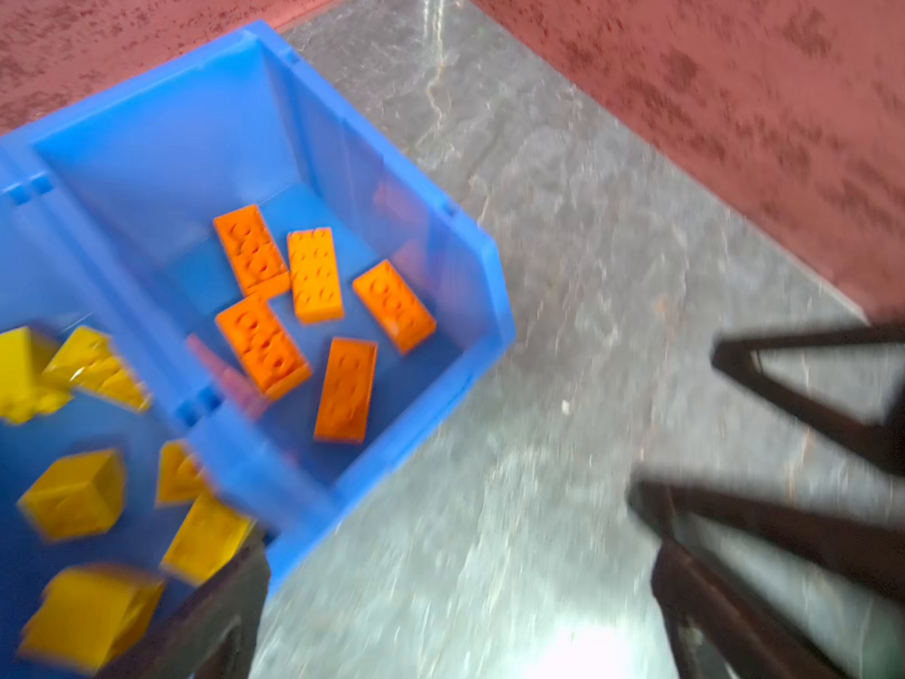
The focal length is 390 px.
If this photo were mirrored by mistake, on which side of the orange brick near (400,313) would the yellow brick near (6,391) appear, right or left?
Right
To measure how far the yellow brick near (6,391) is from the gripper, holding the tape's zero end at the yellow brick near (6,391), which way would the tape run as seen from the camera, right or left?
Right
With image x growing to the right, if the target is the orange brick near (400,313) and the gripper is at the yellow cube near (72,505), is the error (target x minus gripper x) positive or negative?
Positive
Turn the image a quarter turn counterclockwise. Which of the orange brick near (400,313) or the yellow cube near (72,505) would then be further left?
The orange brick
